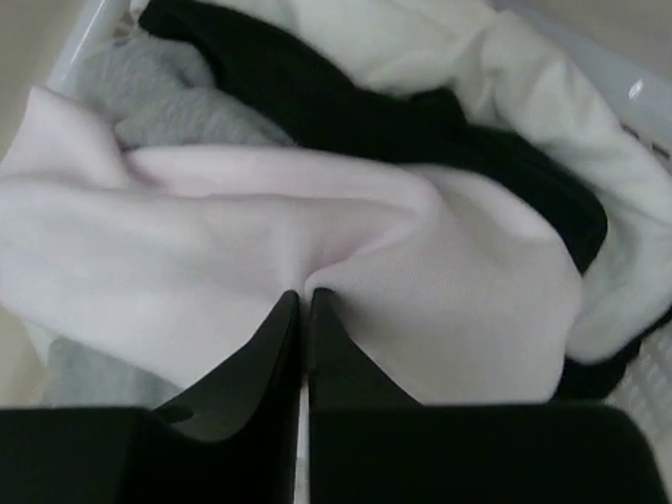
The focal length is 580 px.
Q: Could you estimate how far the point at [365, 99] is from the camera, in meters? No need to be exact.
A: About 0.17 m from the camera.
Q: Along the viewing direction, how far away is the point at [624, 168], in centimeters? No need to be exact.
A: About 18 cm from the camera.
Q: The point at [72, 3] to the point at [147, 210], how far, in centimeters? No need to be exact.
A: It comes to 21 cm.
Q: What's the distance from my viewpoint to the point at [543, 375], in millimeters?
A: The depth is 160 mm.
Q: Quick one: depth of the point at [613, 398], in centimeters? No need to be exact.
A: Estimated at 22 cm.
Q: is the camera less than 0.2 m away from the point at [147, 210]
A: Yes.
